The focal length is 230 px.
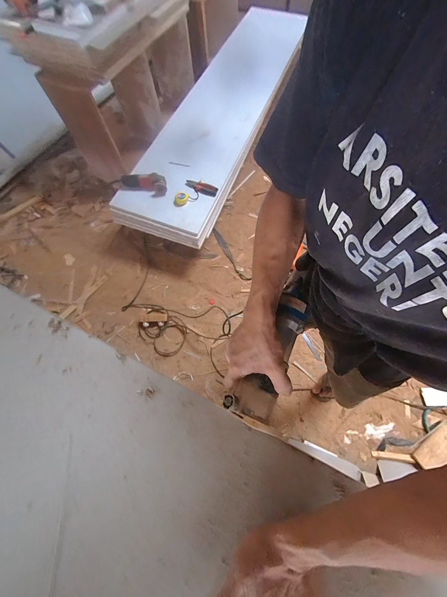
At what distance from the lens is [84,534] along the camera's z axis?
1.089 feet

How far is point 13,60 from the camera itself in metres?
1.402

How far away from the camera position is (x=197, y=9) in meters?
1.778

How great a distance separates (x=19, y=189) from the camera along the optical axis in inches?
70.75

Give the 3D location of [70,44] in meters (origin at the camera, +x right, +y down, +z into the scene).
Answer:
(-0.733, -1.210, 1.120)

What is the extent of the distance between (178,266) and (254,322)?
1.212 m

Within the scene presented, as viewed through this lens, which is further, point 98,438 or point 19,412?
point 19,412

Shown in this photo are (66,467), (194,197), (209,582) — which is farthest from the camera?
(194,197)

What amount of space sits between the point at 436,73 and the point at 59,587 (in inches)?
25.26

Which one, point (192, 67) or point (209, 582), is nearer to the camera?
point (209, 582)

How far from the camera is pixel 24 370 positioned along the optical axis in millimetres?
444

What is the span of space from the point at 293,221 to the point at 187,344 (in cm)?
104.7

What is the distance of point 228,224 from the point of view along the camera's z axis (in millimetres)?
1595

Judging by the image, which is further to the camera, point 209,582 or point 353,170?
point 209,582

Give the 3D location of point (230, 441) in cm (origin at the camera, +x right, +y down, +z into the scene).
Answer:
(1.1, 22.8, 37.3)

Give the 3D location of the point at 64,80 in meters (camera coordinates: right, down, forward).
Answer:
(-0.900, -1.232, 1.331)

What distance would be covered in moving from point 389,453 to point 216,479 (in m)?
1.120

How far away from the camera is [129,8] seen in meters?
1.209

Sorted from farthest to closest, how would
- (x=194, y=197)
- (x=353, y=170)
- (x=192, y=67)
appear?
(x=192, y=67) > (x=194, y=197) > (x=353, y=170)

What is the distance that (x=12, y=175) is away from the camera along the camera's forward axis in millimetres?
1700

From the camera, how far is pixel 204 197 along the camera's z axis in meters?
1.329

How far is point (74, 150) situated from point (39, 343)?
2.107m

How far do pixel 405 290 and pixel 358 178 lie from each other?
0.116m
